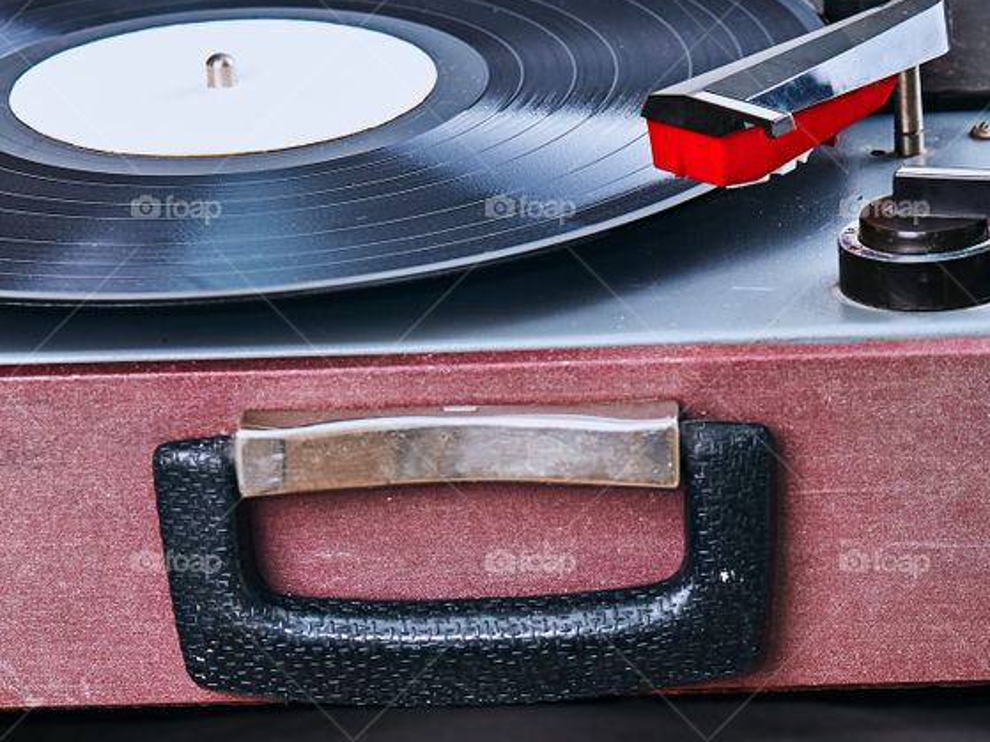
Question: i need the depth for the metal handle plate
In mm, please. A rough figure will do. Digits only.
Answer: 831

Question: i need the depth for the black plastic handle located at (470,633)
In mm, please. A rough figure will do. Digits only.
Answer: 849

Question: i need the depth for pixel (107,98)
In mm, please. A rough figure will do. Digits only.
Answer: 954

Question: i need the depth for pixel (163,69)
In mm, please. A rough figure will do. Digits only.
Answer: 974

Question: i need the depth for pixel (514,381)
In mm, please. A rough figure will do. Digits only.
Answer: 834

